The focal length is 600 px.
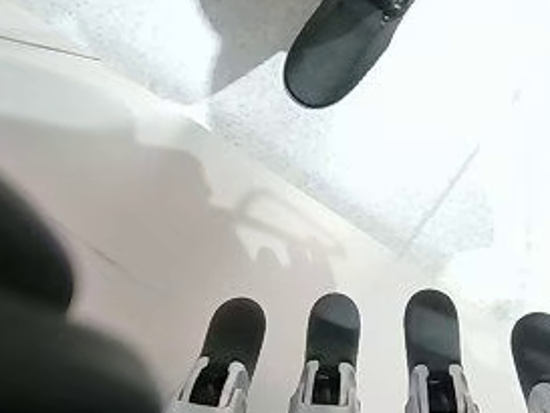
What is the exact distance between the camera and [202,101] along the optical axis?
0.56 m

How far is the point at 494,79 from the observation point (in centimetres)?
53.4

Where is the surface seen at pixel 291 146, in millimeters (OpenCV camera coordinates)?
(15, -52, 558)

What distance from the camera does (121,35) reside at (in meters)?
0.57

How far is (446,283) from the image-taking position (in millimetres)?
555

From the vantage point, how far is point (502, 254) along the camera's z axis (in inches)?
21.58

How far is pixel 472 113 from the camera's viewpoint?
0.54 metres

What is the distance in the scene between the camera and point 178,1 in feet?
1.83

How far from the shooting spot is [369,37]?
51.1 centimetres

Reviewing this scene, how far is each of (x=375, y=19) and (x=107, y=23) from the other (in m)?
0.23

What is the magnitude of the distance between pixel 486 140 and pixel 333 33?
0.16 metres

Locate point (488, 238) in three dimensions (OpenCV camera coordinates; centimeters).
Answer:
(19.9, 2.9, 54.8)

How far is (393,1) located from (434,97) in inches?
3.82

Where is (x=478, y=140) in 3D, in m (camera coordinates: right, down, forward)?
(0.182, -0.059, 0.540)

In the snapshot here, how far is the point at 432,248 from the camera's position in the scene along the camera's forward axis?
55.3 centimetres
